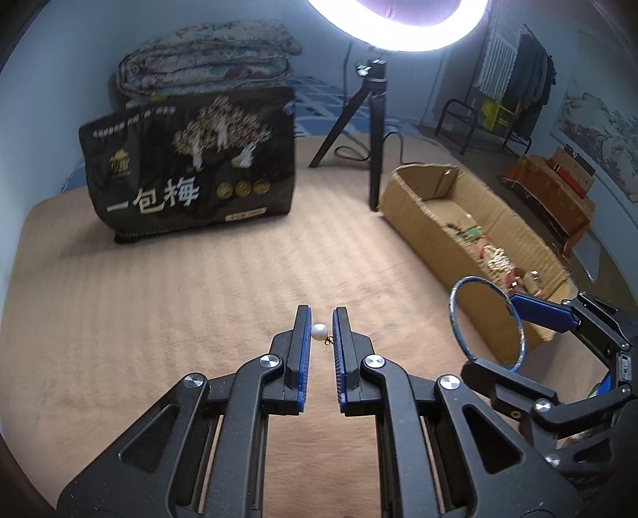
Question: Checking: how far is the beige blanket @ 160,299 from my camera right now? Tell me briefly.
Answer: About 7.5 inches.

Question: Give the depth of the folded quilt @ 207,56 relative to the camera. Answer in a sentence.
Answer: The depth is 24.4 inches.

Question: Work out how far the small white pearl earring @ 319,332 is from point 473,312. Tell me briefly.
Answer: Just about 7.3 inches.

Question: please estimate depth for the black printed bag @ 191,171
Tell me briefly.
Answer: Roughly 8.5 inches from the viewpoint.

Question: How far is the tripod @ 373,120 from me, looking through this camera? Tell me briefly.
Answer: Maybe 10.9 inches.

